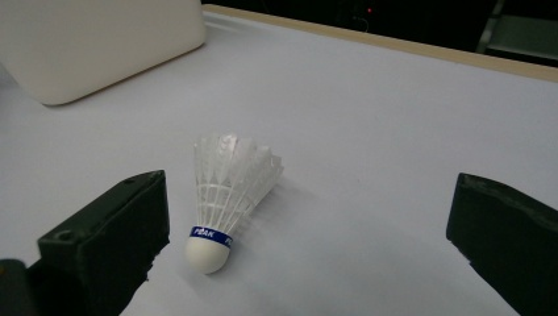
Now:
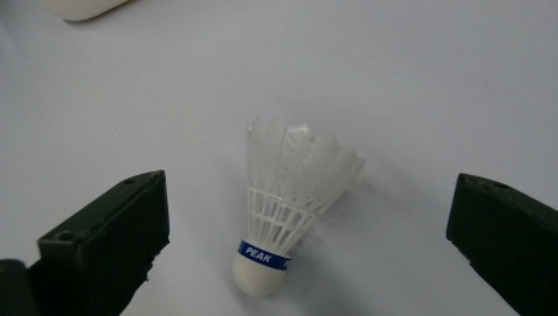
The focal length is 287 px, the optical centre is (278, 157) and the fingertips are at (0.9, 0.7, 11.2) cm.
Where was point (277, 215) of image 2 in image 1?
[217, 200]
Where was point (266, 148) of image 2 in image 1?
[206, 152]
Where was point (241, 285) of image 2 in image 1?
[192, 262]
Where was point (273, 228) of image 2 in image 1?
[214, 211]
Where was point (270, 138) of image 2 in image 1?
[209, 145]
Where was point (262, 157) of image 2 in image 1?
[204, 160]
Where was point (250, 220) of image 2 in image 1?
[198, 210]
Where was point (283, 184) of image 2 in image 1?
[219, 175]
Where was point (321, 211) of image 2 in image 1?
[256, 202]
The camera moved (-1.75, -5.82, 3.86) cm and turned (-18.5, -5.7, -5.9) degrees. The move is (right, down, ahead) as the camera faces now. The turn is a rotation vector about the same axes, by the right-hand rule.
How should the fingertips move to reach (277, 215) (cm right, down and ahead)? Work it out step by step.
Match in image 1: (217, 200)
Lens distortion: small
With the camera's turn undone = (217, 200) rotated by (18.5, 5.7, 5.9) degrees = (247, 102)
Parallax in y = 102 - 215 = -113 px
Pixels from centre = 102 - 157 = -55 px
Depth = (focal length * move down - pixels from centre * move ahead) / parallax = (287 * (-5.82) - (-55) * 3.86) / (-113) = (-1670.34 - (-212.3)) / (-113) = -1458.04 / (-113) = 12.9 cm
Right of the camera = (x - centre x) * depth / focal length = (277 - 278) * 12.9 / 287 = 0.0 cm
Down from the camera = (y - centre y) * depth / focal length = (215 - 157) * 12.9 / 287 = 2.6 cm
Offset = (right, down, depth) - fingertips = (0.0, 2.6, 12.9) - (0.9, 0.7, 11.2) = (-0.9, 1.9, 1.7) cm
Would the fingertips close on that exact spot? no
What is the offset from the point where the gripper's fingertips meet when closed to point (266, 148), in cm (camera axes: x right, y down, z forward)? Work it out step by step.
Match in image 1: (206, 152)
Lens distortion: small
With the camera's turn undone = (206, 152) rotated by (18.5, 5.7, 5.9) degrees = (238, 50)
Parallax in y = 50 - 148 = -98 px
Pixels from centre = 50 - 157 = -107 px
Depth = (focal length * move down - pixels from centre * move ahead) / parallax = (287 * (-5.82) - (-107) * 3.86) / (-98) = (-1670.34 - (-413.02)) / (-98) = -1257.32 / (-98) = 12.8 cm
Right of the camera = (x - centre x) * depth / focal length = (266 - 278) * 12.8 / 287 = -0.5 cm
Down from the camera = (y - centre y) * depth / focal length = (148 - 157) * 12.8 / 287 = -0.4 cm
Offset = (right, down, depth) - fingertips = (-0.5, -0.4, 12.8) - (0.9, 0.7, 11.2) = (-1.4, -1.1, 1.6) cm
Would the fingertips close on that exact spot? no
